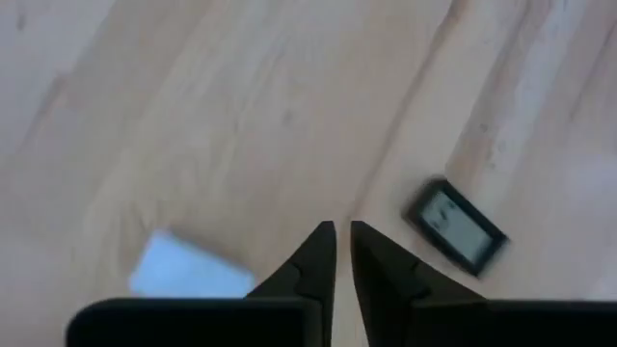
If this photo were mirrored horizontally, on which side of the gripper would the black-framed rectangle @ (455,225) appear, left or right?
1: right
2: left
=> 2
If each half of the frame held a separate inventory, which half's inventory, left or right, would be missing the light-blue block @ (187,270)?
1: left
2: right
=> 2
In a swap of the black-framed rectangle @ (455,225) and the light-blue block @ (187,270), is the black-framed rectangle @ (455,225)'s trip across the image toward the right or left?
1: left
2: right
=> 1
